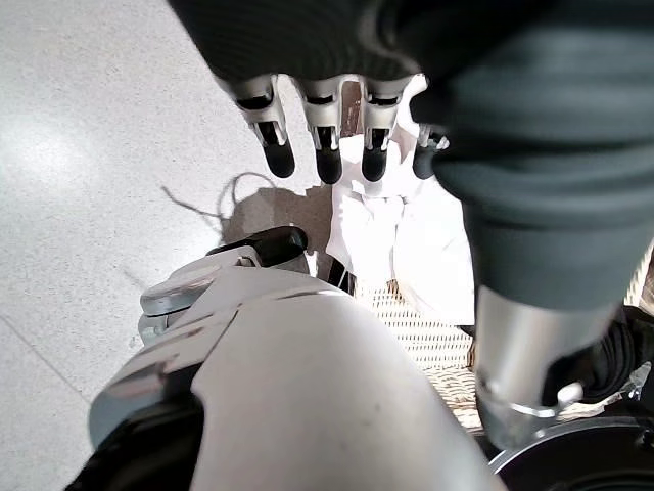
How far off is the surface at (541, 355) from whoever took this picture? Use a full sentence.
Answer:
The photo places the surface at (541, 355) at a depth of 85 millimetres.
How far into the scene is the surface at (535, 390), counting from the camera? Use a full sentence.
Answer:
The surface at (535, 390) is at a depth of 94 millimetres.
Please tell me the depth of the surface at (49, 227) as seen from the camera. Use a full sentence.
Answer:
In camera coordinates, the surface at (49, 227) has a depth of 609 millimetres.
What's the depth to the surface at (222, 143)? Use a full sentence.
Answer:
The camera depth at the surface at (222, 143) is 710 millimetres.
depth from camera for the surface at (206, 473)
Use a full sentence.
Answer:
From the lens, the surface at (206, 473) is about 62 millimetres away.
